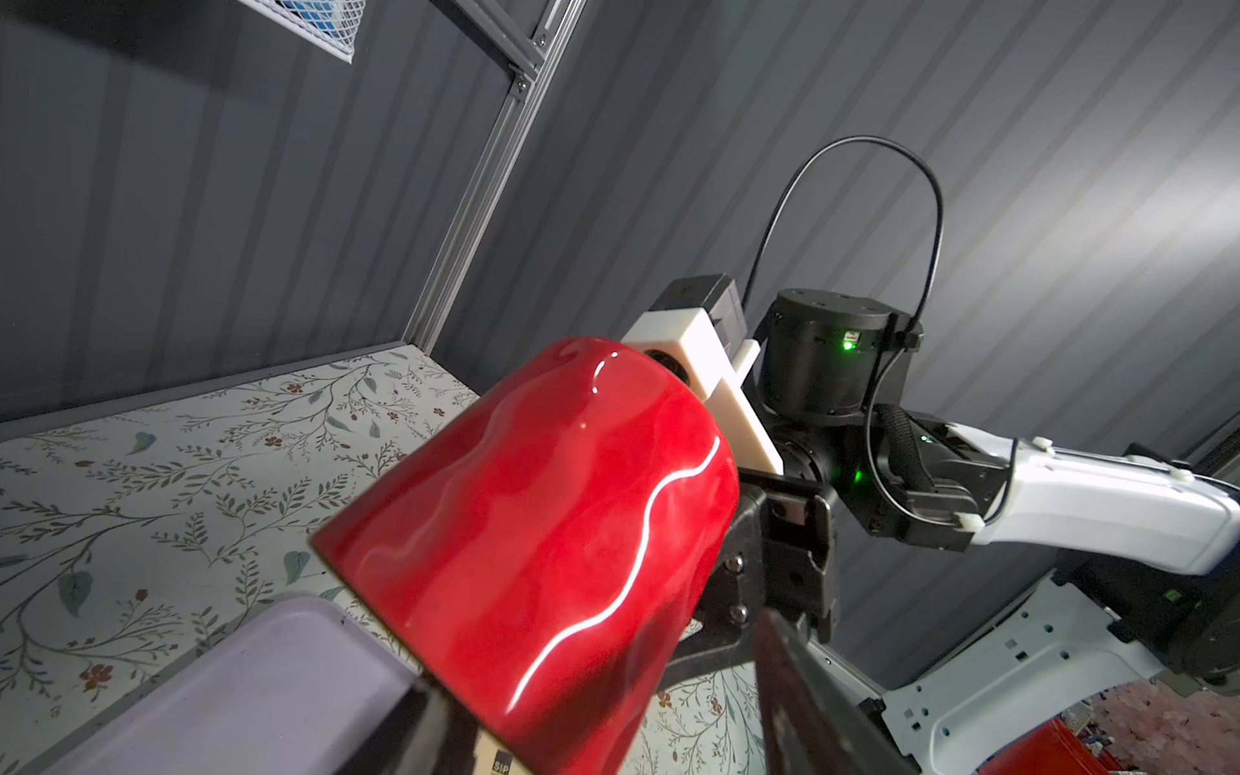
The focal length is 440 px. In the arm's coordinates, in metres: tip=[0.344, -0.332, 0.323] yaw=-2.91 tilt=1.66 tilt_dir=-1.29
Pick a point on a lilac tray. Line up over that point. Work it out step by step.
Lilac tray: at (286, 695)
Spot straight below the gripper: (617, 639)
Offset right in the picture: about -0.093 m
Offset up in the picture: about 0.141 m (as if seen from straight overhead; perspective puts the point's pixel below the landing spot)
Picture right, in the arm's axes = (cos(yaw), sin(yaw)) = (cos(-2.91), sin(-2.91)) = (-0.973, -0.230)
Picture up, in the arm's axes = (-sin(yaw), cos(yaw)) = (0.230, -0.973)
Move = offset right * picture right + offset up * picture up = -0.093 * (-0.973, -0.230) + 0.141 * (0.230, -0.973) = (0.123, -0.116) m
New position = tip + move = (0.344, -0.332) + (0.123, -0.116) = (0.467, -0.448) m
Distance to move = sqrt(0.123^2 + (-0.116)^2) = 0.169 m
Lined up before the move (within 0.02 m)? 0.169 >= 0.02, so no
